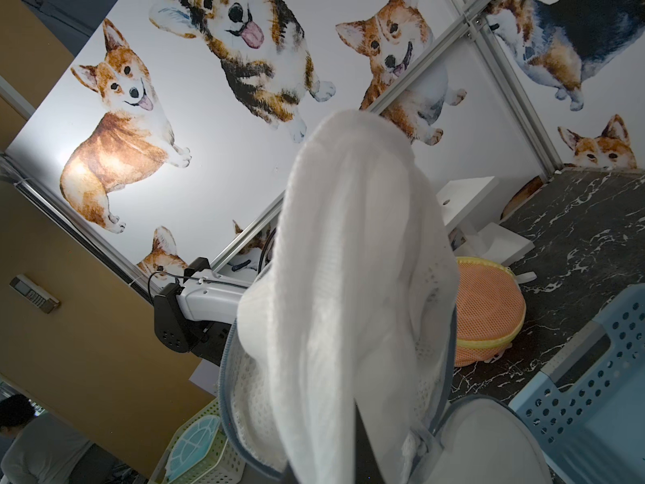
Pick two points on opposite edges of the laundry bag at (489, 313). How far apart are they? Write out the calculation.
Real size: about 16.5 cm
Edge pixels: (489, 358), (491, 261)
Size in pixels = sqrt((491 - 489)^2 + (358 - 261)^2) = 97 px
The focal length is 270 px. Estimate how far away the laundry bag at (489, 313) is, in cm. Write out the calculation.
Distance = focal length * real size / size in pixels = 270 * 16.5 / 97 = 45.9 cm
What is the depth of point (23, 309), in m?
0.926
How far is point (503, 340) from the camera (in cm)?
41.5
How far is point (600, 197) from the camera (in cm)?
53.3
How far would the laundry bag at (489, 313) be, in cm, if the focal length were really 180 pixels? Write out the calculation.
Distance = focal length * real size / size in pixels = 180 * 16.5 / 97 = 30.6 cm
